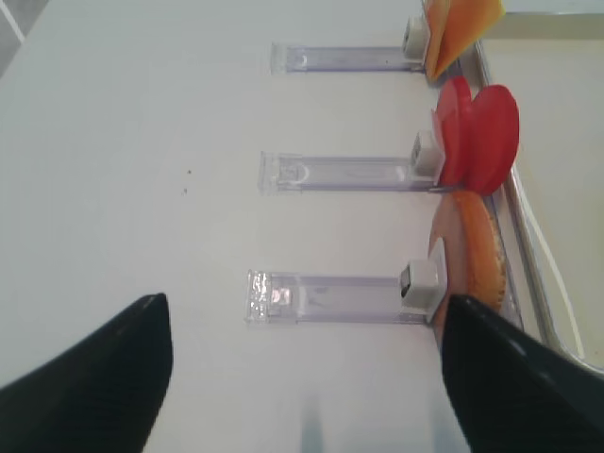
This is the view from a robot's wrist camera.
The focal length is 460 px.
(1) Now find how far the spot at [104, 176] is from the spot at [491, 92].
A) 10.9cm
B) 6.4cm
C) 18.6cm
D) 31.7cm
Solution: D)
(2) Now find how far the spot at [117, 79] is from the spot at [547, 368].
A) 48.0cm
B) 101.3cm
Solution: A)
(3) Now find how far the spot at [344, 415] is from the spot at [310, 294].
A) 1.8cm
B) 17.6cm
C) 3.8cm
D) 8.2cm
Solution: D)
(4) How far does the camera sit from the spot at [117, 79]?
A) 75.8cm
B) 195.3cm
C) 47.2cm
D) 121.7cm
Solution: C)
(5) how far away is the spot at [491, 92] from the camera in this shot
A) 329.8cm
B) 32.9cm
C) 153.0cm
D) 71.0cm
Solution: B)
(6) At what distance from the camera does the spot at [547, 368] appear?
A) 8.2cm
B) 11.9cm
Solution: A)
